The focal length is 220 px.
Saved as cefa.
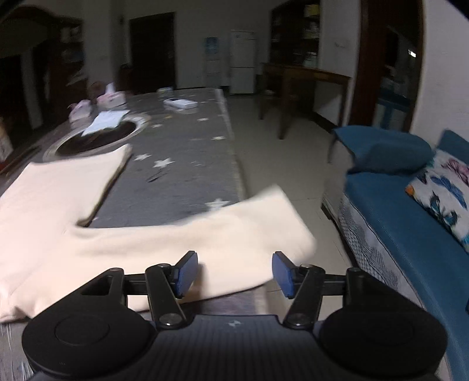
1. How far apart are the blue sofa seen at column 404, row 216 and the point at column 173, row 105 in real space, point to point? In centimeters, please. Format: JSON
{"estimate_cm": 95.4}
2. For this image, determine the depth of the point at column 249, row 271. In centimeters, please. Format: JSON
{"estimate_cm": 16.4}
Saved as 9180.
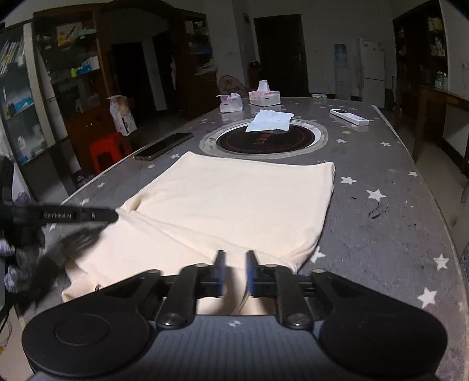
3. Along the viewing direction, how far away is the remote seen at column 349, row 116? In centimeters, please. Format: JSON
{"estimate_cm": 55.1}
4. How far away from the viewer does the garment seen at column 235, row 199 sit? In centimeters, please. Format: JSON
{"estimate_cm": 28.9}
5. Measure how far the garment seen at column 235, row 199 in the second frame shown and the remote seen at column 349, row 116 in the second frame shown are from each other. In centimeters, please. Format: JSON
{"estimate_cm": 50.2}
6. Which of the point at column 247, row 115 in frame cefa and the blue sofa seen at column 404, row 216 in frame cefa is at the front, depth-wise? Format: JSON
{"estimate": "blue sofa seen at column 404, row 216 in frame cefa"}
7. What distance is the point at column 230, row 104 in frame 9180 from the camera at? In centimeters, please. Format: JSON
{"estimate_cm": 77.1}
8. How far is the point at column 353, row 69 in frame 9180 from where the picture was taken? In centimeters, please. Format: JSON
{"estimate_cm": 339.3}
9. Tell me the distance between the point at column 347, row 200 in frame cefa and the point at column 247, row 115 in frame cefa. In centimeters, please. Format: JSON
{"estimate_cm": 238.6}
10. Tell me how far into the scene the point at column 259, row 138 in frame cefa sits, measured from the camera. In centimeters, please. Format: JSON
{"estimate_cm": 220.2}
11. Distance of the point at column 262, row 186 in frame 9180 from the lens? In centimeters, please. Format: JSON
{"estimate_cm": 30.4}
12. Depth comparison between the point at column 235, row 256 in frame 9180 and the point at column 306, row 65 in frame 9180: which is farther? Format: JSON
{"estimate": "point at column 306, row 65 in frame 9180"}
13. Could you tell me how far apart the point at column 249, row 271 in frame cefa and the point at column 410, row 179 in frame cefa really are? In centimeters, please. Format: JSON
{"estimate_cm": 121.2}
